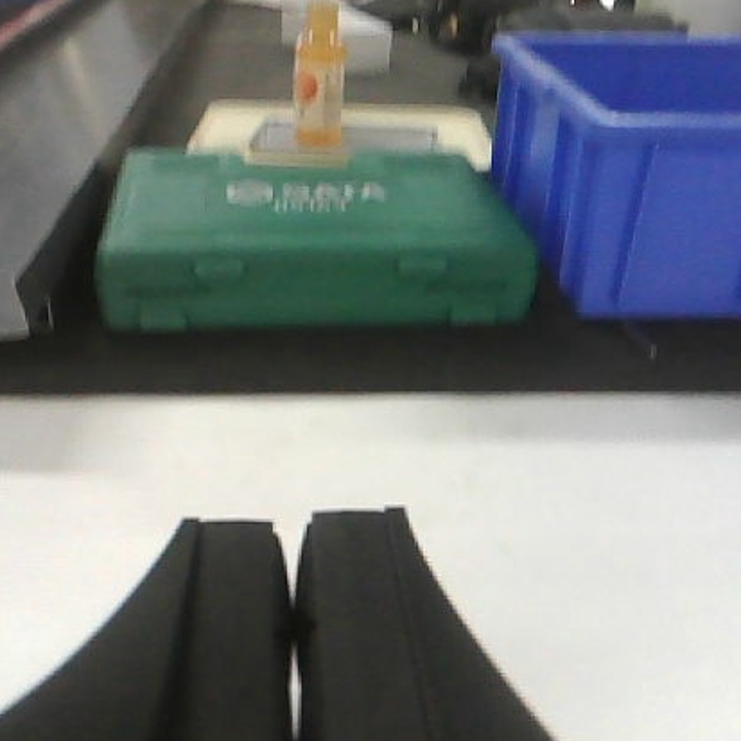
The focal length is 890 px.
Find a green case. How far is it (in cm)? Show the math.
Location: (313, 239)
Endpoints: (103, 239), (528, 239)
Size in the image = 528 - 103 = 425 px
True size ≈ 32.8 cm
Distance from the camera = focal length * true size / size in the image = 890 * 32.8 / 425 = 68.7 cm
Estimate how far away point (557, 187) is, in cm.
74.8
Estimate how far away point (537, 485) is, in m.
0.599
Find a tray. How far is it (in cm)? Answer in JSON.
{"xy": [214, 128], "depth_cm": 120.6}
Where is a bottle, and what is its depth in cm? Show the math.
Location: (316, 74)
Endpoints: (295, 65), (345, 68)
Size in the image = sqrt((345 - 295)^2 + (68 - 65)^2) = 50 px
True size ≈ 6.2 cm
Distance from the camera = focal length * true size / size in the image = 890 * 6.2 / 50 = 110.4 cm
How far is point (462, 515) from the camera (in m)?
0.572
